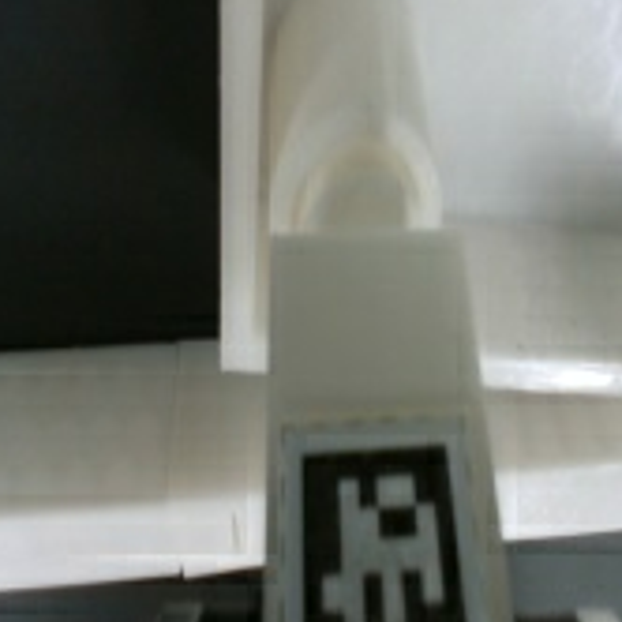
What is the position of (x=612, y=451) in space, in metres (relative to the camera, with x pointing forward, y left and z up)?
(0.151, -0.079, -0.021)

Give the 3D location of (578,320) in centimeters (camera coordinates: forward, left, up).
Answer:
(14.4, -6.6, -0.1)

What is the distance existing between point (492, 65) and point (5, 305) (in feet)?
0.41

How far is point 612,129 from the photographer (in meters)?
0.14

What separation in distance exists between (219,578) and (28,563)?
5.8cm

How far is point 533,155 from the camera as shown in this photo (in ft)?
0.46

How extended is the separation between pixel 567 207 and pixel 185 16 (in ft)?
0.31

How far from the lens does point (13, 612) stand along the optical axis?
23.0 centimetres

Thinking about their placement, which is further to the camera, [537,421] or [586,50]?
[537,421]

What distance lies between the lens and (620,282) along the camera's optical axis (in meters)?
0.15

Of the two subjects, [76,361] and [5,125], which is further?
[76,361]

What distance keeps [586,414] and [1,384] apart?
0.508 ft

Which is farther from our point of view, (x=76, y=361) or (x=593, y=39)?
(x=76, y=361)

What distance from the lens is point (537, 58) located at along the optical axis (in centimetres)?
12.8

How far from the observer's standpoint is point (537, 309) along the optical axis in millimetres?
143

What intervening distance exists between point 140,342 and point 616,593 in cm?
21.1

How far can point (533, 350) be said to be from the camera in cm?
13.9

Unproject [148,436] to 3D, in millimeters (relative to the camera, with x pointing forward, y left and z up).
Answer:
(154, 42, -18)

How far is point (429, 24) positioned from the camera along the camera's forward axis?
0.406 feet

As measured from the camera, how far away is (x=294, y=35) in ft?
0.34

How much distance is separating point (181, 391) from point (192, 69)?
52 millimetres
